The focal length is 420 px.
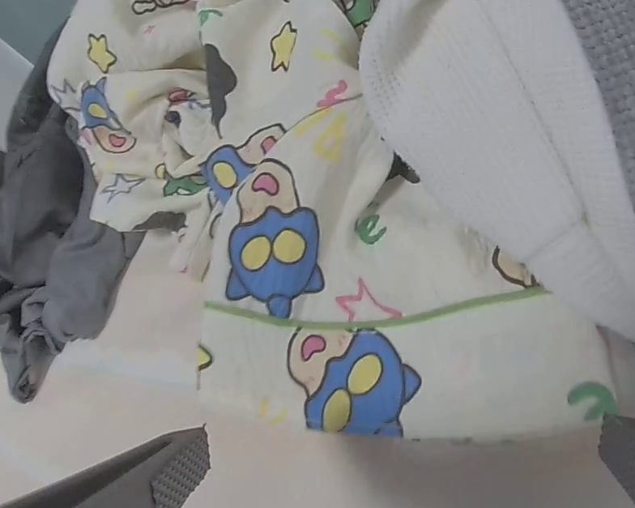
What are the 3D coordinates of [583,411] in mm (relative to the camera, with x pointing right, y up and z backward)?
(68, -43, -92)

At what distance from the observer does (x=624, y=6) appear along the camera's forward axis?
7.0cm

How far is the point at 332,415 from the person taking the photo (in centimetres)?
13.6

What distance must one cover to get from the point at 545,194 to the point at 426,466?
83mm

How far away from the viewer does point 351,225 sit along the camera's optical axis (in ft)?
0.491

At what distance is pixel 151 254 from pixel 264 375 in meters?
0.130

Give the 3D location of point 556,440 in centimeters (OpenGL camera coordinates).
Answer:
(6.1, -5.1, -9.4)

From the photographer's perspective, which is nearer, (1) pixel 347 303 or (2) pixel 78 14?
(1) pixel 347 303

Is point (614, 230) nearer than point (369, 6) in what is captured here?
Yes

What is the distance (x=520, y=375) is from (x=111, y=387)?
0.669ft

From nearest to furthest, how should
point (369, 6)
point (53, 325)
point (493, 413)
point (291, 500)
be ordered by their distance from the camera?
point (493, 413)
point (291, 500)
point (369, 6)
point (53, 325)

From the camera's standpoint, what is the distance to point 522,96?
0.086 meters

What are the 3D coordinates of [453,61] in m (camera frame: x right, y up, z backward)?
(0.034, 0.049, -0.097)

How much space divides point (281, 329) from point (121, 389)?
11.2 cm

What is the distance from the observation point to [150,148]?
0.232m

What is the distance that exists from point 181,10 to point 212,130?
2.74 inches

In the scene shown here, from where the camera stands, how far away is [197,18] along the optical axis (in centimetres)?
19.8

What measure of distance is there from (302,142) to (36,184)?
0.229 m

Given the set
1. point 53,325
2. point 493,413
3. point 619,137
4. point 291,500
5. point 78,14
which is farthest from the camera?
point 53,325

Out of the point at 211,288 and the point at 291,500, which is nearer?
the point at 291,500

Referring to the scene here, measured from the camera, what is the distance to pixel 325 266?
0.153 metres

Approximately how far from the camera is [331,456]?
0.130m

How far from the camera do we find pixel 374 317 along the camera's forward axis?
0.462 ft
